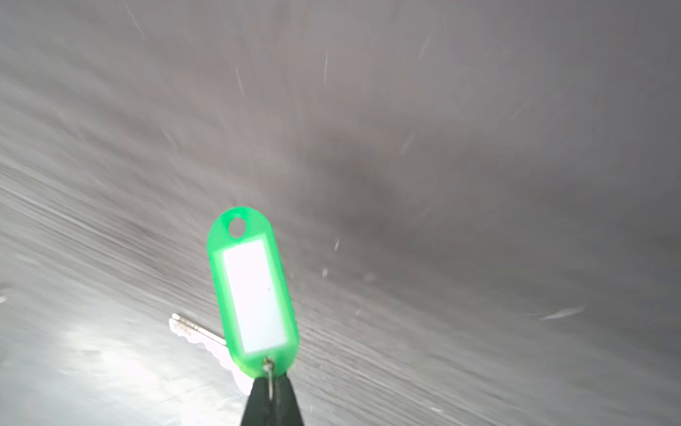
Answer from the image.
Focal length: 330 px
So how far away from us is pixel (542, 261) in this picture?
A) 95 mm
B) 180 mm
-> B) 180 mm
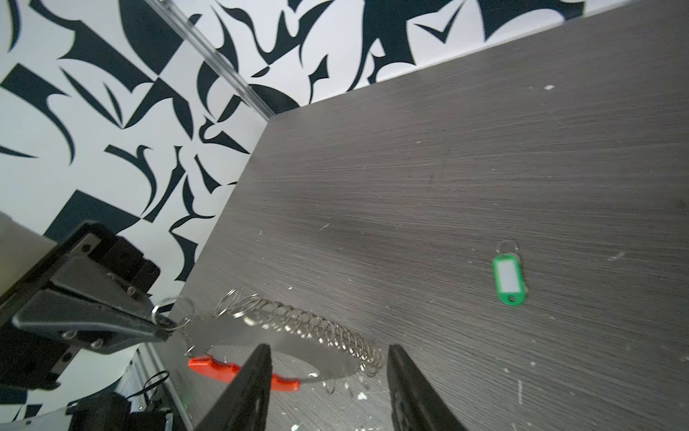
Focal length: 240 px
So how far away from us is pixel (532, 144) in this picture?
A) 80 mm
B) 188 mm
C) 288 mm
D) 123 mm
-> C) 288 mm
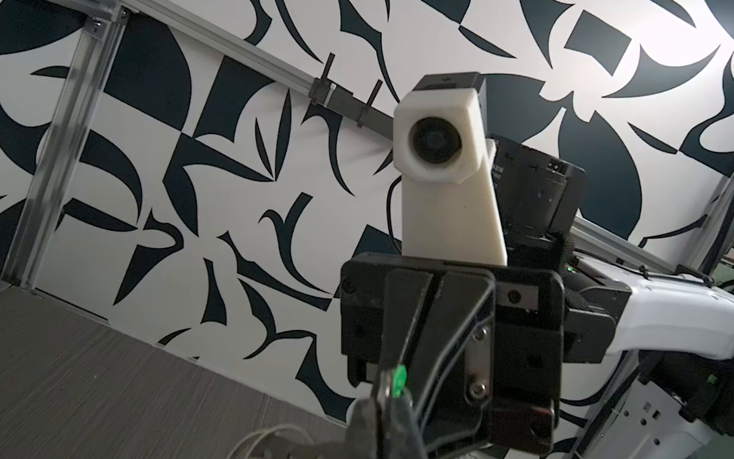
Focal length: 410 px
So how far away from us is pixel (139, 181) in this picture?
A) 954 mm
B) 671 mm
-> B) 671 mm
